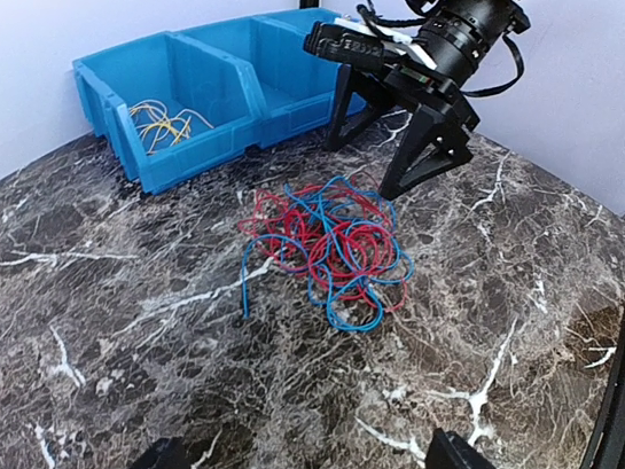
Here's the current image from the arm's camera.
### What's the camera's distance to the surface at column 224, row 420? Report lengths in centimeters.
25.0 centimeters

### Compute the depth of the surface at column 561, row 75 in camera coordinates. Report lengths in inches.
19.7 inches

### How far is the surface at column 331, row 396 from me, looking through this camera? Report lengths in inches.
10.7 inches

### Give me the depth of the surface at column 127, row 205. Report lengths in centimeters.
39.7 centimeters

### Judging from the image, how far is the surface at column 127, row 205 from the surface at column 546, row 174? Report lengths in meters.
0.574 meters

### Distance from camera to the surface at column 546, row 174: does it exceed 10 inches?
Yes

